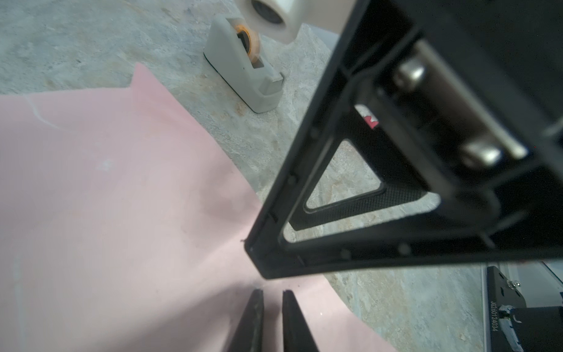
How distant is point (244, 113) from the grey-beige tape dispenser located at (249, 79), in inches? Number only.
1.5

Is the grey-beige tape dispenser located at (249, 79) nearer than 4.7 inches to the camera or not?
no

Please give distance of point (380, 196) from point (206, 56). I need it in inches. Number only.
10.8

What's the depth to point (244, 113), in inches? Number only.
10.3

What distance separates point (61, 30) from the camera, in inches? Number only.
7.8

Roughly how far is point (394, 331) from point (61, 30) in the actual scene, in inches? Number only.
17.3

